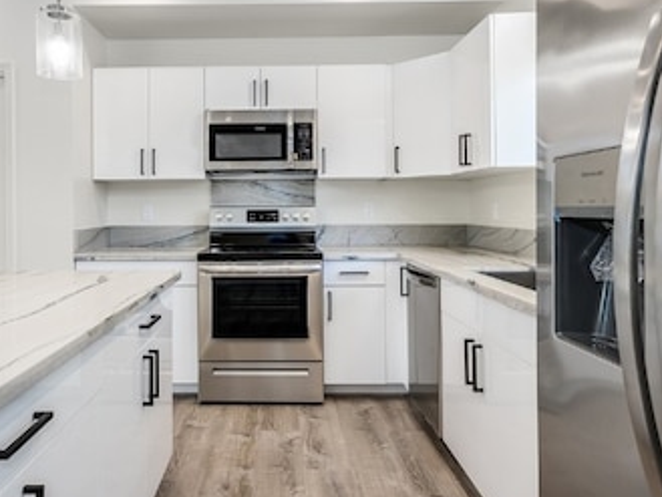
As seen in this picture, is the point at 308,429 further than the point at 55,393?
Yes

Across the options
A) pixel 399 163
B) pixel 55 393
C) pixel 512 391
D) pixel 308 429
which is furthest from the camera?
pixel 399 163

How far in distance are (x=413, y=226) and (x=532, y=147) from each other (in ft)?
4.59

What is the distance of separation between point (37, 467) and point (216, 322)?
217cm

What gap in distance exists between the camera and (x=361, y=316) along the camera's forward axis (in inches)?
131

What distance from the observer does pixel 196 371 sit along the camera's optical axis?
3.24m

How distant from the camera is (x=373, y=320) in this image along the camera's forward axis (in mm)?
3350

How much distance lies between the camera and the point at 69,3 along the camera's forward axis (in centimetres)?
295

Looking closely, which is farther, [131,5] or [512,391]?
[131,5]

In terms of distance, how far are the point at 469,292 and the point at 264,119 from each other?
1.78m

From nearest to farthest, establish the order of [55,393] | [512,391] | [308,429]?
[55,393] → [512,391] → [308,429]

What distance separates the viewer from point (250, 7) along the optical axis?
10.4 feet

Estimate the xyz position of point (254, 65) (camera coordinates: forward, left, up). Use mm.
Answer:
(3699, 562, 1319)

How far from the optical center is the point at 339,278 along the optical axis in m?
3.31

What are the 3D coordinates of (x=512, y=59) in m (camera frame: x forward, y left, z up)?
(2.64, -0.84, 0.91)

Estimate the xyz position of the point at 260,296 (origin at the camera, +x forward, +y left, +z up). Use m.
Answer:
(3.15, 0.43, -0.28)

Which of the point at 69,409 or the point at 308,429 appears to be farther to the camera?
the point at 308,429

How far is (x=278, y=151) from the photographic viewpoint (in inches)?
133

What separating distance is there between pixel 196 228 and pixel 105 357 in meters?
2.52

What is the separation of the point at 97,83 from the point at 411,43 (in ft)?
7.28

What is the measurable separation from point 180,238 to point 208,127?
90cm

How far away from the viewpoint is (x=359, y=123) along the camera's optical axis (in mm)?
3543

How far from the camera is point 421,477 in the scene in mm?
2469
